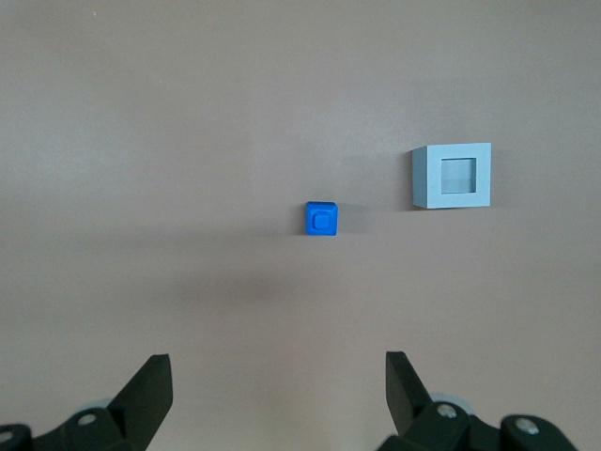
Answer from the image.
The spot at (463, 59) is 0.0 cm above the work surface.
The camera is 60.5 cm above the work surface.
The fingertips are 45.9 cm off the work surface.
